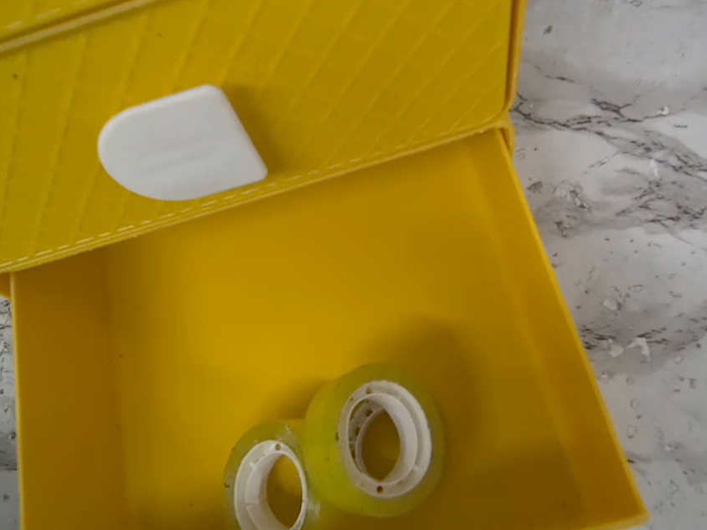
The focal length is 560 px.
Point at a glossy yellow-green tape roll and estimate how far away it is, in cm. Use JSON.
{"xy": [358, 482], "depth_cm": 18.1}
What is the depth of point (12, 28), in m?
0.11
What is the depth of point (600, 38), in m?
0.28
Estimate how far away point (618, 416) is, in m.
0.22
